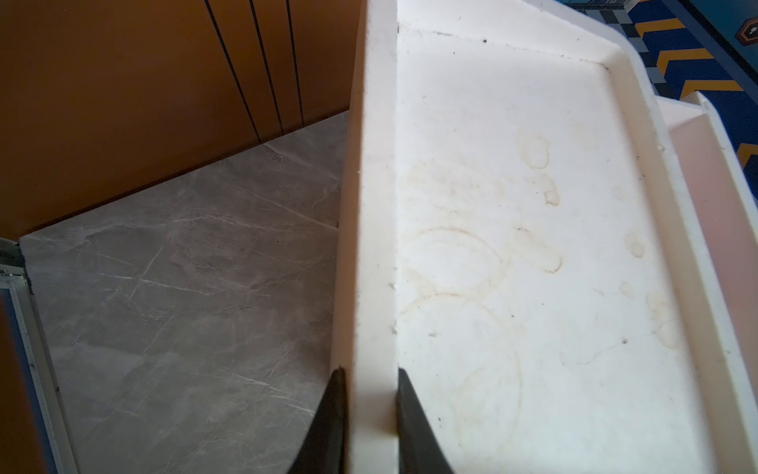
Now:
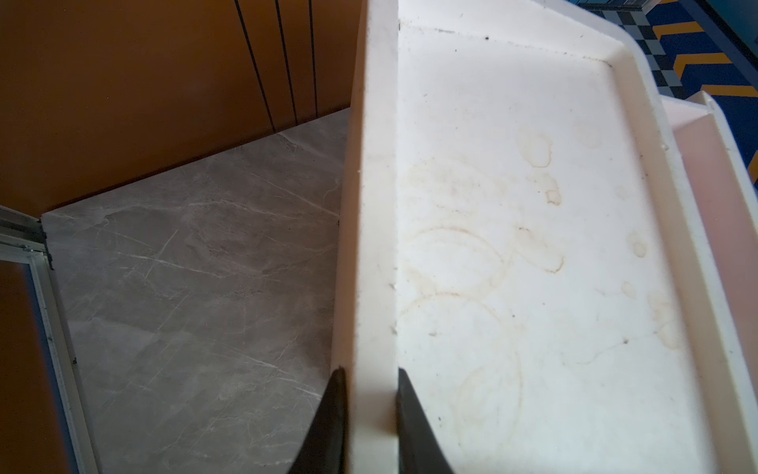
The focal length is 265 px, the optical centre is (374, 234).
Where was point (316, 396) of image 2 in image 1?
[310, 412]
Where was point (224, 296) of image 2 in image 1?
[212, 314]
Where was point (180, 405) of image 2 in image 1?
[169, 429]
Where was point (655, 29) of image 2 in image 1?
[637, 26]
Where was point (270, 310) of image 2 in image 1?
[260, 326]
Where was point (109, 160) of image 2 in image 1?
[89, 179]
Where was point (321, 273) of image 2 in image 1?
[312, 286]
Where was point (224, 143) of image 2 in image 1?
[209, 156]
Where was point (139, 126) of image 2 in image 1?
[117, 143]
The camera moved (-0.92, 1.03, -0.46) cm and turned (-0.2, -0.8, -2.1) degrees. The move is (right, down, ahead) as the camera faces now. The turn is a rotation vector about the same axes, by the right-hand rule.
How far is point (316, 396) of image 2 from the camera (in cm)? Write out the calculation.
In image 1: (310, 412)
Lens distortion: small, but non-square pixels can throw off triangulation
Depth by eye ≈ 32.1 cm
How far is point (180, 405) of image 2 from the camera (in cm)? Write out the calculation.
In image 1: (169, 429)
Lens distortion: small, but non-square pixels can throw off triangulation
Depth by eye ≈ 30.0 cm
